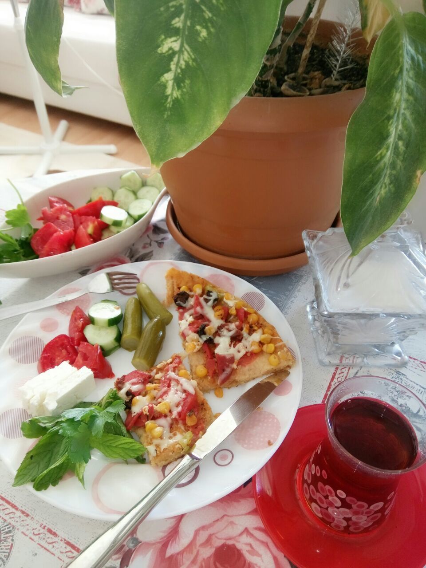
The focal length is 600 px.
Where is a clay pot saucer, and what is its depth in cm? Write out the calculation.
Pixel: (233, 261)
Edges: (170, 234), (302, 266)
Span in the image = √((302 − 170)² + (266 − 234)²) = 136 px
Physical span ≈ 13.4 cm
Depth = focal length × physical span ÷ span in the image = 600 × 13.4 ÷ 136 = 59.1 cm
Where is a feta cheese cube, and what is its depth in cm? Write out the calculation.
Pixel: (57, 389)
Edges: (23, 403), (92, 375)
Span in the image = √((92 − 23)² + (403 − 375)²) = 74 px
Physical span ≈ 5.9 cm
Depth = focal length × physical span ÷ span in the image = 600 × 5.9 ÷ 74 = 47.8 cm
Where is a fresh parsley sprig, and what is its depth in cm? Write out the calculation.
Pixel: (75, 442)
Edges: (16, 472), (122, 421)
Span in the image = √((122 − 16)² + (472 − 421)²) = 118 px
Physical span ≈ 8.5 cm
Depth = focal length × physical span ÷ span in the image = 600 × 8.5 ÷ 118 = 43.2 cm
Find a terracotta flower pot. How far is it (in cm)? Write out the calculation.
Pixel: (265, 175)
Edges: (188, 238), (364, 89)
Span in the image = √((364 − 188)² + (238 − 89)²) = 231 px
Physical span ≈ 20.0 cm
Depth = focal length × physical span ÷ span in the image = 600 × 20.0 ÷ 231 = 51.9 cm
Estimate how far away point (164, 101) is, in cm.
35.5
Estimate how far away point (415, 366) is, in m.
0.525
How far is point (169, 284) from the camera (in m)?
0.575
